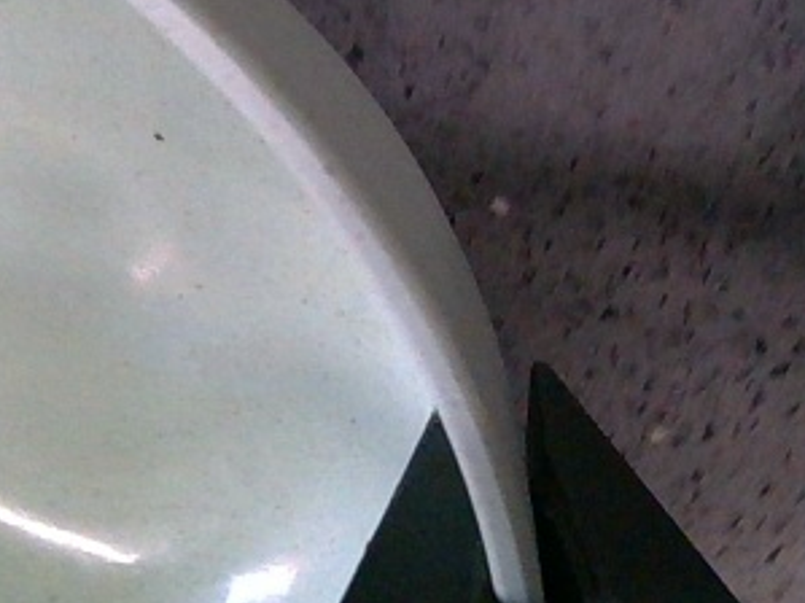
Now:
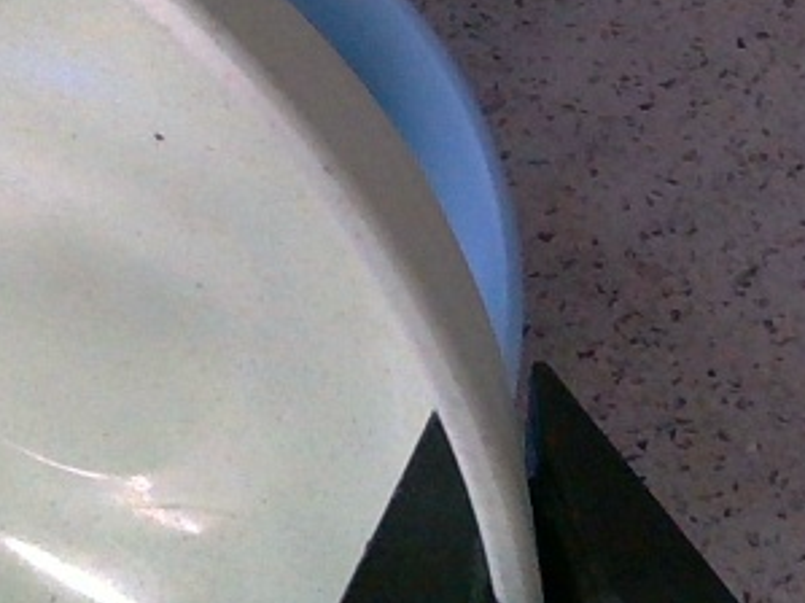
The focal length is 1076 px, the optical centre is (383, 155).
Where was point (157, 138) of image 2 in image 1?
moved
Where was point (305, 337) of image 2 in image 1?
moved
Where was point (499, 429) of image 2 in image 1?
on the gripper
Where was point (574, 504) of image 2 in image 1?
on the gripper
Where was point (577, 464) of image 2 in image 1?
on the gripper
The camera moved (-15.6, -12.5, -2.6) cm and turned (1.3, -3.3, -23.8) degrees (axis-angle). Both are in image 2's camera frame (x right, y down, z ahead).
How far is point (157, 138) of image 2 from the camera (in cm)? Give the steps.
Same point in image 1: it moved, so can't triangulate
Depth ≈ 12.0 cm
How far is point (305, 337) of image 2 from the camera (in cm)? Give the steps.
Same point in image 1: it moved, so can't triangulate
Depth ≈ 12.3 cm
